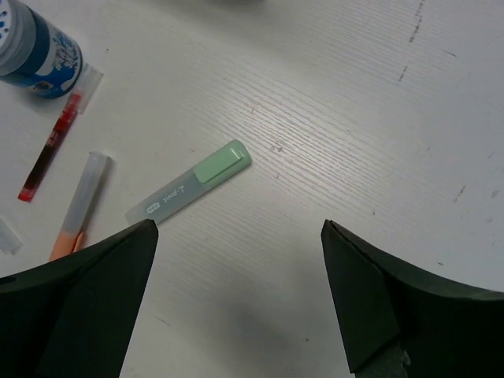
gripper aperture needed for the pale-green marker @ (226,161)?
2.3 cm
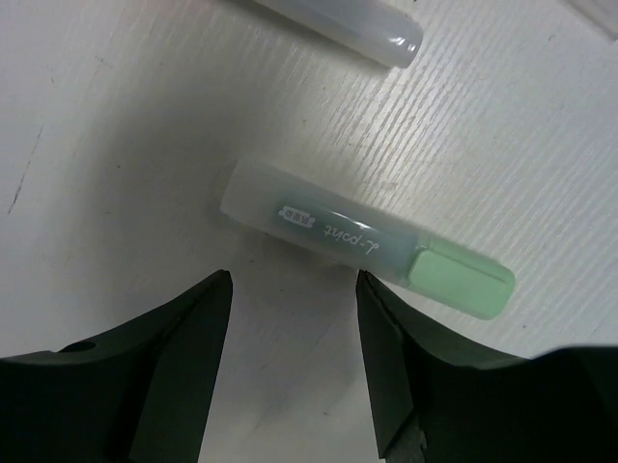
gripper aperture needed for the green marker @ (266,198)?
2.4 cm
